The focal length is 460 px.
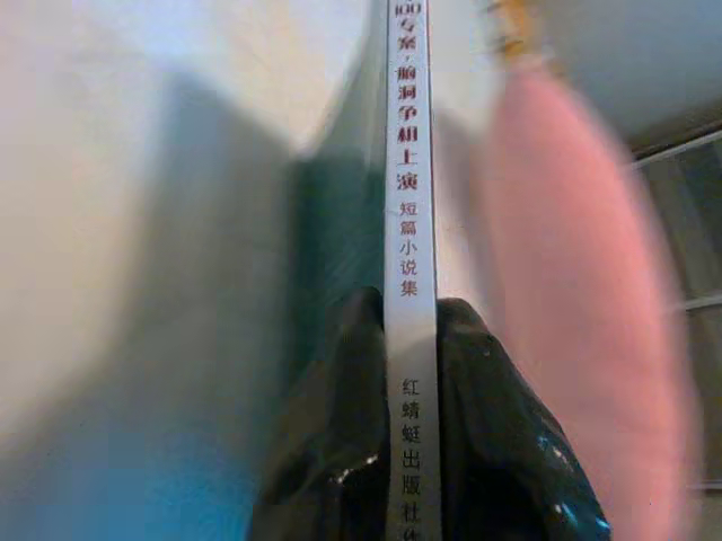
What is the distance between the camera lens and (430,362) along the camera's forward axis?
7.5cm

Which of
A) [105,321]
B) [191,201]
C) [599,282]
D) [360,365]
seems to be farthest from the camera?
[599,282]

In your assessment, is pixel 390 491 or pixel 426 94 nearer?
pixel 390 491

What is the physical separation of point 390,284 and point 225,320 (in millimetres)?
118

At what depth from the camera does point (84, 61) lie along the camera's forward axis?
15.9cm

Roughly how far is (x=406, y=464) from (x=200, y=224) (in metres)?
0.14

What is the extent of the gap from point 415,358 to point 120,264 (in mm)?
116

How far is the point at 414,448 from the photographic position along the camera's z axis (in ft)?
0.23

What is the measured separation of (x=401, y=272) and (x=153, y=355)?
0.357 ft

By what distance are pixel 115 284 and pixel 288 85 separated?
6.69 inches

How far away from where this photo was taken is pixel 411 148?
8.7 centimetres

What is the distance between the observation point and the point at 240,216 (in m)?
0.20

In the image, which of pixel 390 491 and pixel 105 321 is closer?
pixel 390 491

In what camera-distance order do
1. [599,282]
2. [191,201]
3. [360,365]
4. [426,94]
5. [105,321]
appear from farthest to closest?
[599,282] > [191,201] > [105,321] > [426,94] > [360,365]

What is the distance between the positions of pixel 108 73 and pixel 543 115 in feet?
1.07

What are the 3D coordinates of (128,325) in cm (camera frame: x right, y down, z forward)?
(-7.6, 1.7, 14.7)

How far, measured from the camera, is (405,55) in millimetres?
96

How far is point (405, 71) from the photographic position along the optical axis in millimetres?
94

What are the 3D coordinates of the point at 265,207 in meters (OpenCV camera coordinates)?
(-0.046, -0.030, 0.216)

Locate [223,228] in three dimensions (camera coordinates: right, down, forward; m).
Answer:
(-0.058, -0.019, 0.191)

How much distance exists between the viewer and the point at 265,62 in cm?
25.6

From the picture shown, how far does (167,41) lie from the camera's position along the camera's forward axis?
7.74 inches

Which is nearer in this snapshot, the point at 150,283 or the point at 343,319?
the point at 343,319
